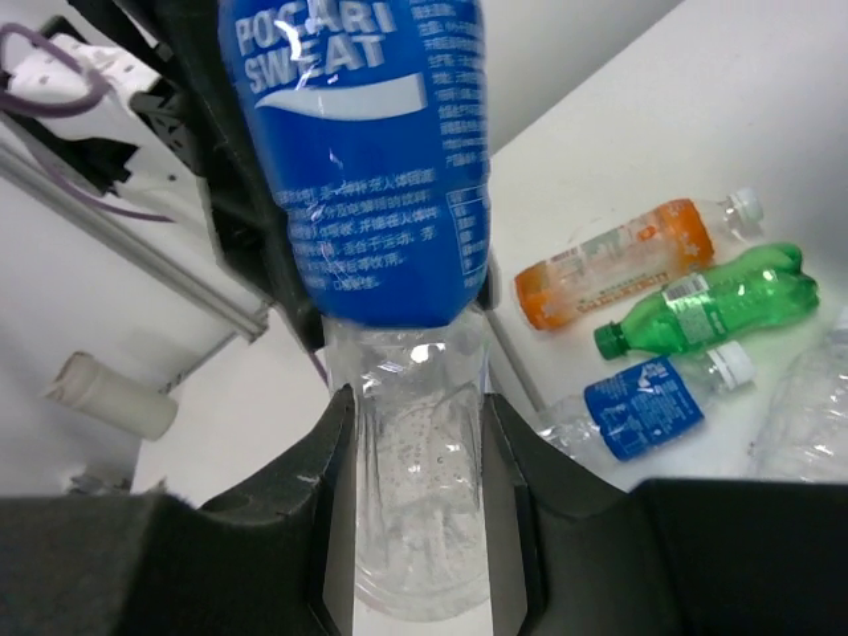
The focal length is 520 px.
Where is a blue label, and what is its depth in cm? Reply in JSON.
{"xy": [363, 93], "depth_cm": 12.4}
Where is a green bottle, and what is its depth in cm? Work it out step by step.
Pixel: (758, 290)
Edges: (694, 274), (715, 343)
Apparent size = √((715 - 694)² + (343 - 274)²) = 72 px
Actual size ≈ 5.5 cm
Distance = focal length · actual size / apparent size = 520 · 5.5 / 72 = 39.7 cm
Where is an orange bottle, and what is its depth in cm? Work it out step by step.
Pixel: (667, 244)
Edges: (520, 304), (759, 204)
Apparent size = √((759 - 520)² + (304 - 204)²) = 259 px
Actual size ≈ 21.3 cm
Distance = focal length · actual size / apparent size = 520 · 21.3 / 259 = 42.8 cm
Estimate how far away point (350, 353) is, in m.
0.15
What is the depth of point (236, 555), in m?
0.05
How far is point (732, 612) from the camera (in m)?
0.03
